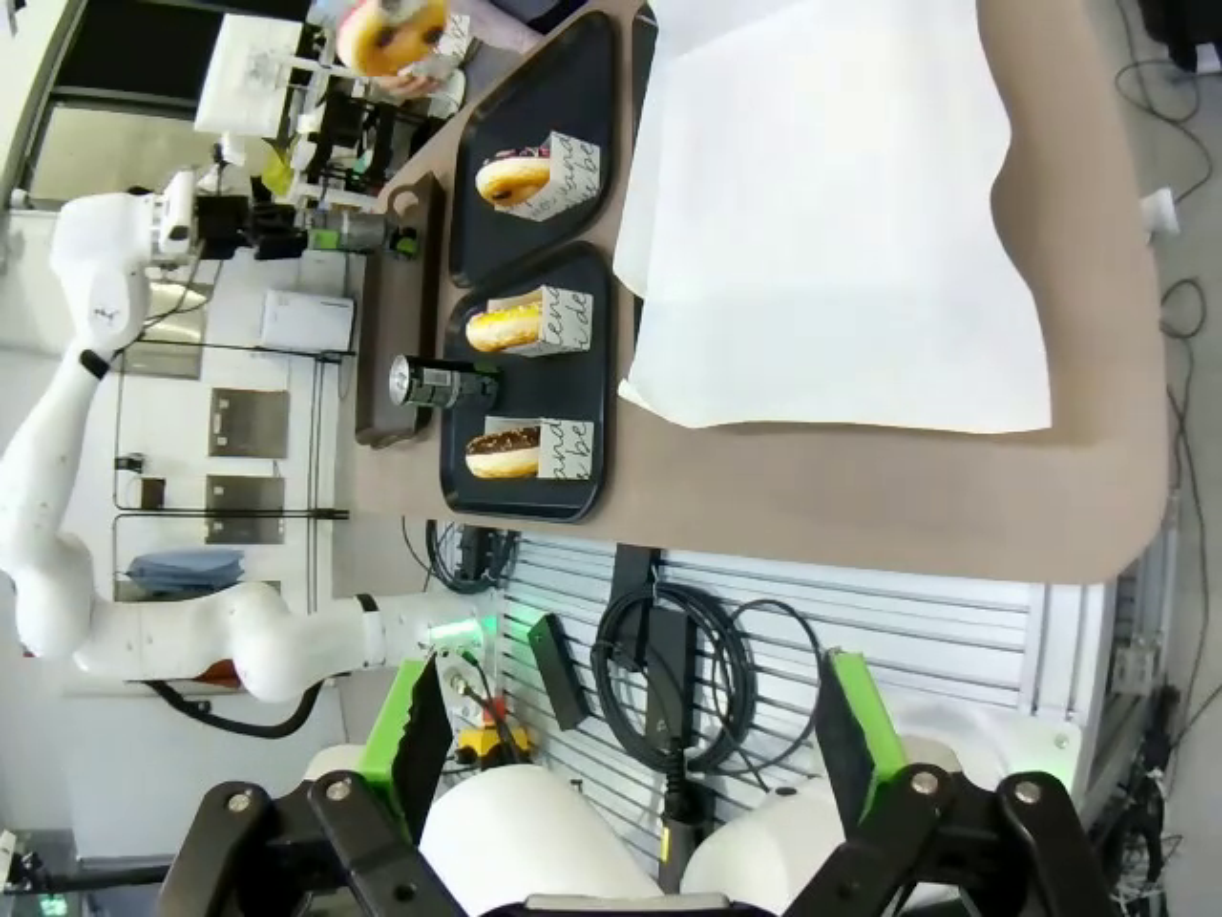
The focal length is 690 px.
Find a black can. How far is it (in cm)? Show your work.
Pixel: (422, 383)
Opposite edges: (441, 407), (445, 361)
Apparent size = √((445 − 441)² + (407 − 361)²) = 46 px
True size ≈ 4.9 cm
Depth = focal length × true size ÷ apparent size = 690 × 4.9 ÷ 46 = 73.5 cm
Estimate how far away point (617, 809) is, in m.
0.82
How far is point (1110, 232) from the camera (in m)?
0.28
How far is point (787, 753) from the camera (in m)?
0.62
